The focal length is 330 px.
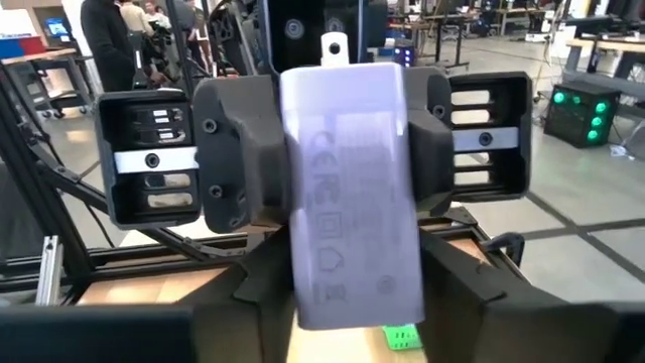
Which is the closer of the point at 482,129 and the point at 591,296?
the point at 482,129

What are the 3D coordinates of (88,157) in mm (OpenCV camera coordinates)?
(-2491, -229, 3466)

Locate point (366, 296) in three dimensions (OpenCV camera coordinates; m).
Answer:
(0.011, 0.028, 0.077)

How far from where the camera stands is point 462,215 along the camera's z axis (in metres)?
0.651

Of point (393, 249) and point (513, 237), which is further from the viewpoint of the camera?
point (513, 237)

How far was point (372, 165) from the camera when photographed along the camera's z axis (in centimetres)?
7.7

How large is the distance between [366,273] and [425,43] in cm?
650.3

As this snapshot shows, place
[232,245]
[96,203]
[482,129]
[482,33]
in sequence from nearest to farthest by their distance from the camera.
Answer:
[482,129] < [96,203] < [232,245] < [482,33]

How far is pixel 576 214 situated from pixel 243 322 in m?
2.567

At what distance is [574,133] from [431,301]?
3.622 meters

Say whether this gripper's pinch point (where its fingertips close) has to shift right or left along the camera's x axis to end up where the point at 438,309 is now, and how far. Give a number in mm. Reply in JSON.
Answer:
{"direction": "right", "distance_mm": 17}

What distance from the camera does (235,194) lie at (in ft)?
0.405

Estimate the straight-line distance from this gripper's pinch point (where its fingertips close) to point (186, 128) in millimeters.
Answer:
87

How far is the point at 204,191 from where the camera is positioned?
12.3cm

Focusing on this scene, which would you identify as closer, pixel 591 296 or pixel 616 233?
pixel 591 296

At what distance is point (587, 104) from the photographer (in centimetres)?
274.7

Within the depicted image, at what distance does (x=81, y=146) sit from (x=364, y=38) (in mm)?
4663

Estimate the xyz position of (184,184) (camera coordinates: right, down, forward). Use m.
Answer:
(-0.061, 0.002, 0.147)

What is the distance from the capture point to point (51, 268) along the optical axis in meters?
0.530

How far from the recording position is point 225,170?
0.402ft

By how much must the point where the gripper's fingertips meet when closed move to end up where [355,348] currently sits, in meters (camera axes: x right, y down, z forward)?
(0.035, 0.209, 0.328)

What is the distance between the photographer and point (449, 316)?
0.071 metres

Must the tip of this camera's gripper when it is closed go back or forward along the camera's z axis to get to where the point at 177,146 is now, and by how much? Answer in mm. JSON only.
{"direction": "forward", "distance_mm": 29}

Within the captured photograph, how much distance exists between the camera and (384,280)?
0.253 feet

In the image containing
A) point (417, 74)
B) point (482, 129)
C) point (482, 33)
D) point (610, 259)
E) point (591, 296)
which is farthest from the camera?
point (482, 33)

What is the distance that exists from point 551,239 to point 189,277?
6.570 feet

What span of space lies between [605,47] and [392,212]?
3661 millimetres
